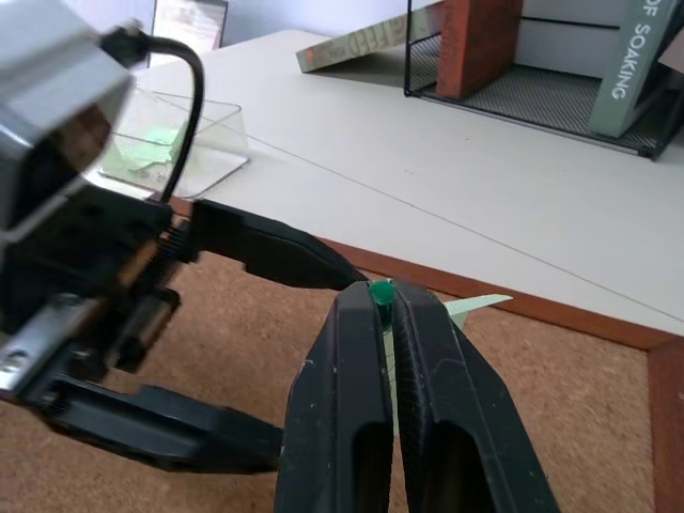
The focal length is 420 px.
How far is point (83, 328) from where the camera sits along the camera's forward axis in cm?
12.4

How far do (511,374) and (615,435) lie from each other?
0.160ft

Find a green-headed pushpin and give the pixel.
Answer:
(379,292)

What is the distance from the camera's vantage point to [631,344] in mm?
221

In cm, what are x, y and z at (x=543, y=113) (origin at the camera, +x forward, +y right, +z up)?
(50.2, 24.8, 17.4)

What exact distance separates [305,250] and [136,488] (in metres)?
0.126

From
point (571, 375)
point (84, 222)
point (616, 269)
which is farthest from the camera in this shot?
point (616, 269)

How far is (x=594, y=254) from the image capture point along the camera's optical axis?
300 mm

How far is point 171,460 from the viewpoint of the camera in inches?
4.18

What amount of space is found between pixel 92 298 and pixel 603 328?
0.246 metres

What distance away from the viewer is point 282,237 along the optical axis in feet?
0.538

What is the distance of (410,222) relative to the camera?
344 millimetres

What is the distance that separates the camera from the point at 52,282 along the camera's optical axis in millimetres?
123

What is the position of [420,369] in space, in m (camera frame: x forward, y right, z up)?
(0.066, 0.013, -0.018)

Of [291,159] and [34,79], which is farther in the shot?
[291,159]

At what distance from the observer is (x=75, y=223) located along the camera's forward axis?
0.133 m

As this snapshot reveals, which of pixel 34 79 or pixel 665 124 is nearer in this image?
pixel 34 79

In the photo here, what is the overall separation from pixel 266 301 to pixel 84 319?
14.2 cm
